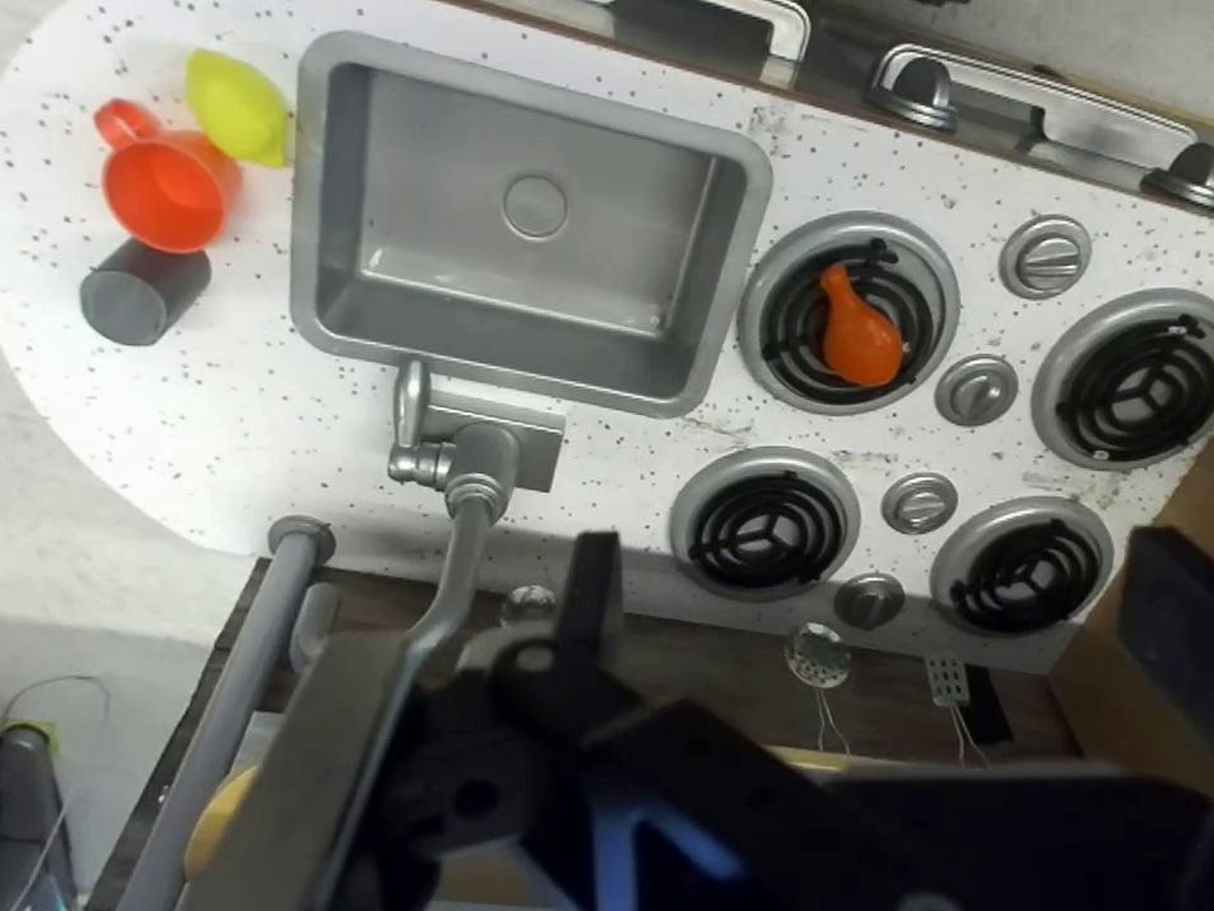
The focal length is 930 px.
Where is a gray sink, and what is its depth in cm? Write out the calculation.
Position in the image: (326, 191)
Endpoints: (294, 179), (736, 296)
Size in the image = √((736 - 294)² + (296 - 179)²) = 457 px
Physical size ≈ 24.7 cm
Depth = focal length × physical size / size in the image = 930 × 24.7 / 457 = 50.3 cm
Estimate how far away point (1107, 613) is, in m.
0.693
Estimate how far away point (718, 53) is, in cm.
54.0
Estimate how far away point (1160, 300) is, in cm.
56.0
